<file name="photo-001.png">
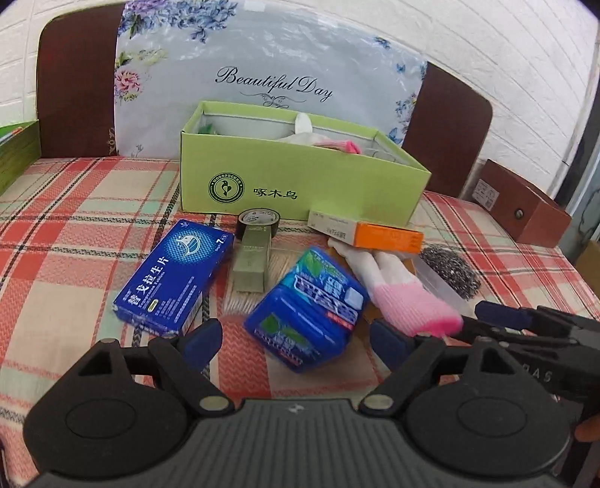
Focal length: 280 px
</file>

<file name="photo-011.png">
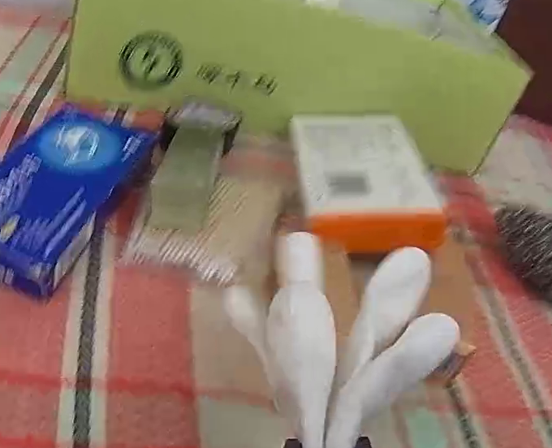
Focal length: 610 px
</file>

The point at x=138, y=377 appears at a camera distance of 20.9 cm.
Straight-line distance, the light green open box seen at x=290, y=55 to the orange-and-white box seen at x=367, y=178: 9.0 cm.
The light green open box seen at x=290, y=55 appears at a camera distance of 33.3 cm.
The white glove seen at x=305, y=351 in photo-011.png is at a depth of 14.6 cm.
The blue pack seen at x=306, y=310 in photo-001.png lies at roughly 14.9 cm from the camera.
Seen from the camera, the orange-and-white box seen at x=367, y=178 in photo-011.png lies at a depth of 29.6 cm.
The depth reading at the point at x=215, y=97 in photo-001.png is 34.1 cm.
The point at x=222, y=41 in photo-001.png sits 28.8 cm from the camera.
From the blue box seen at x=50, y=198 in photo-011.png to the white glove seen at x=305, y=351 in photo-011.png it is 14.7 cm.
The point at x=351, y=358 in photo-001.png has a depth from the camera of 19.3 cm.
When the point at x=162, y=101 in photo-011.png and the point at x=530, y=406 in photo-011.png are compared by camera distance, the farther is the point at x=162, y=101 in photo-011.png.
